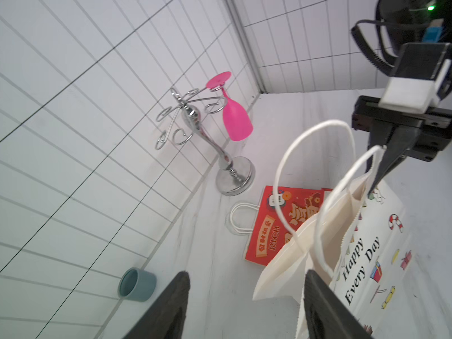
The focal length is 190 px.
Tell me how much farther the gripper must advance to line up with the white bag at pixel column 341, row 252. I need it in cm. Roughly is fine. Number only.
8
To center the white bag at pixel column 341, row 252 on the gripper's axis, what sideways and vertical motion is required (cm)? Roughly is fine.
right by 10, down by 7
